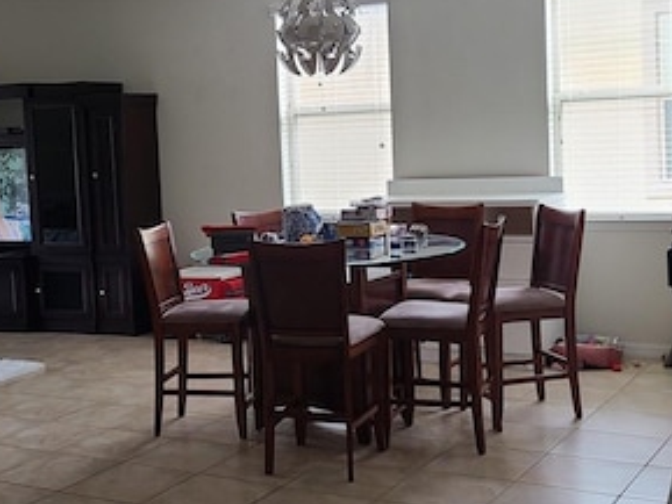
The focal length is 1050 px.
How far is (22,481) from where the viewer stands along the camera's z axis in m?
4.33

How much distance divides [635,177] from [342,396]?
2564mm

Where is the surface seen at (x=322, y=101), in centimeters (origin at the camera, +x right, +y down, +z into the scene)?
(-10, -102, 705)

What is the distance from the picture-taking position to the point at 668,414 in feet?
16.2

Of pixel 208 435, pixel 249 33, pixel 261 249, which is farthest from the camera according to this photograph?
pixel 249 33

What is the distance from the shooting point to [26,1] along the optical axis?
8078mm

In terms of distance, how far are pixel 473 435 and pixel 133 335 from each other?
3.33 meters

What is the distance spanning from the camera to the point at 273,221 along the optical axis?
5.85m

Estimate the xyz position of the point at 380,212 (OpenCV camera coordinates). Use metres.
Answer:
(0.22, -0.20, 5.20)

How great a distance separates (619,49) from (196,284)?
2970 mm

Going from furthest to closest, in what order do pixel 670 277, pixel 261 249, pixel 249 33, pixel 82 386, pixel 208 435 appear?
pixel 249 33, pixel 82 386, pixel 208 435, pixel 261 249, pixel 670 277

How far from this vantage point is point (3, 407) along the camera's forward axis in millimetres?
5550

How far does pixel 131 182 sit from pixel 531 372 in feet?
10.7

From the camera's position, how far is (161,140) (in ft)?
25.3

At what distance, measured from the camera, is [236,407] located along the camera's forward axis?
16.4 feet

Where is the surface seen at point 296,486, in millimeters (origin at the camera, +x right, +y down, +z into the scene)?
(-157, 916, 4158)

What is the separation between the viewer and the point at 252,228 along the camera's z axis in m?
5.72

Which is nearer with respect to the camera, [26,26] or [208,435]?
[208,435]

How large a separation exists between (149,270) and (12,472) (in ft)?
3.45

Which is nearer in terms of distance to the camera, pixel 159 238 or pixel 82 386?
pixel 159 238

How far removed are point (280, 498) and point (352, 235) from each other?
1.30 metres

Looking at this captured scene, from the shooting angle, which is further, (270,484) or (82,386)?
(82,386)

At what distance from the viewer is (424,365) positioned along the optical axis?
20.1 ft
